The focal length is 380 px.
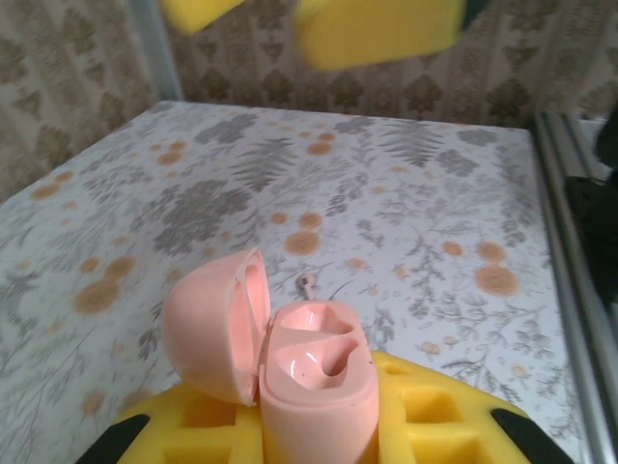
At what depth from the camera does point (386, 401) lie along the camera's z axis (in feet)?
0.21

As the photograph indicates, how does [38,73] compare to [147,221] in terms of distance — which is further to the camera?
[38,73]

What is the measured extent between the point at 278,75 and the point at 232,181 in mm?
311

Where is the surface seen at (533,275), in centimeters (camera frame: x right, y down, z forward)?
(21.7, 4.2, 36.7)

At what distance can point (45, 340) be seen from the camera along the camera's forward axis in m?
0.35

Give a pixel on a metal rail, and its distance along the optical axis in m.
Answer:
(569, 251), 0.389 m

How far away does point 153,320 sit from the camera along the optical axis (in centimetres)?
35.5

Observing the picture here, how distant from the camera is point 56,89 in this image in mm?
602

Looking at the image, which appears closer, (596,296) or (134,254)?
(596,296)

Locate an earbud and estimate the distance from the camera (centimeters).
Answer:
(307, 282), 37.1 centimeters

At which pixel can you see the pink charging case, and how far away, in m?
(315,372), 0.069 m

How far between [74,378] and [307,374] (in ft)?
1.09

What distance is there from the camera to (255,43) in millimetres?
707

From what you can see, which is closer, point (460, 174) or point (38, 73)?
point (460, 174)

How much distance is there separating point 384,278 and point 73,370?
0.29m

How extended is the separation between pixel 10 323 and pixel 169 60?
0.61 meters

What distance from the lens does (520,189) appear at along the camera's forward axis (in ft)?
1.55

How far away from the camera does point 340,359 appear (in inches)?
2.90

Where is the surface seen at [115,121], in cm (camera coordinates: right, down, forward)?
(-38.0, -21.5, 72.0)

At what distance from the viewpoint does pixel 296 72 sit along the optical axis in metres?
0.72
